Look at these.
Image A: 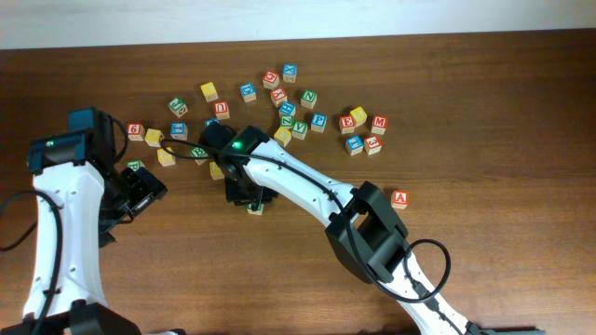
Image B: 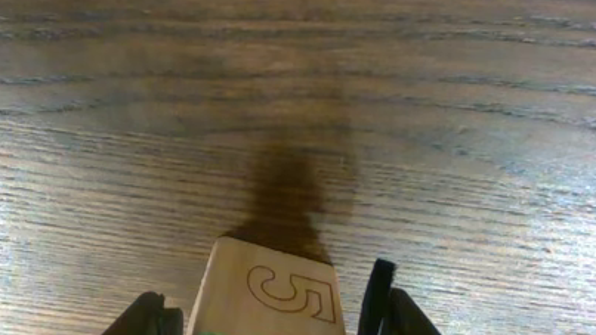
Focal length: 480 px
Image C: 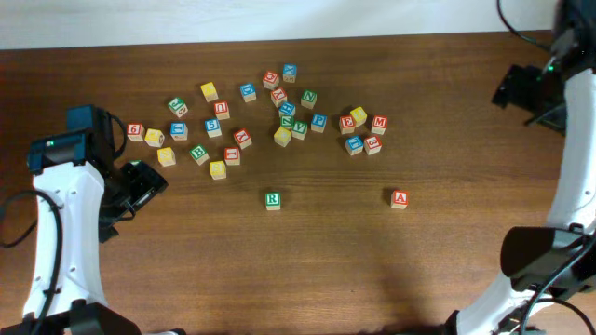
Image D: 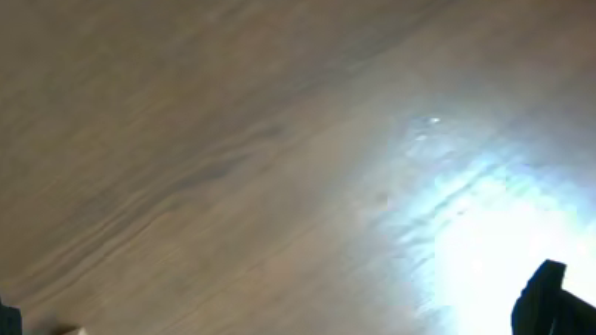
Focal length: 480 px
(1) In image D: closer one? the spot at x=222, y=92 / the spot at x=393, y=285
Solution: The spot at x=222, y=92
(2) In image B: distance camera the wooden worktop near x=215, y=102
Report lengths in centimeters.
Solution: 9.8 centimeters
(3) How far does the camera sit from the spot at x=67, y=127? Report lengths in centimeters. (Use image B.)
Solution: 9.9 centimeters
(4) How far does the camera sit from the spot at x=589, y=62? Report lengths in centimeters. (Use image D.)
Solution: 38.8 centimeters
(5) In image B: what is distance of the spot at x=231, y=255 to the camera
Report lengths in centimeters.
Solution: 10.2 centimeters
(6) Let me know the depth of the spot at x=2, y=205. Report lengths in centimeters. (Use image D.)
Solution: 32.1 centimeters
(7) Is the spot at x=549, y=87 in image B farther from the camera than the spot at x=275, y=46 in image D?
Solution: Nope
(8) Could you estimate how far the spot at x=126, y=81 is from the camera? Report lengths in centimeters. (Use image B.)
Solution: 9.5 centimeters
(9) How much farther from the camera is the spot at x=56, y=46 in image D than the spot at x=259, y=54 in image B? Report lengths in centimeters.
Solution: 21.6 centimeters
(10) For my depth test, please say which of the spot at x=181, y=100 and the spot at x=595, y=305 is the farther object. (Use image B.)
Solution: The spot at x=595, y=305
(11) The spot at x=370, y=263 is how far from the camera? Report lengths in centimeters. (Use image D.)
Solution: 38.3 centimeters
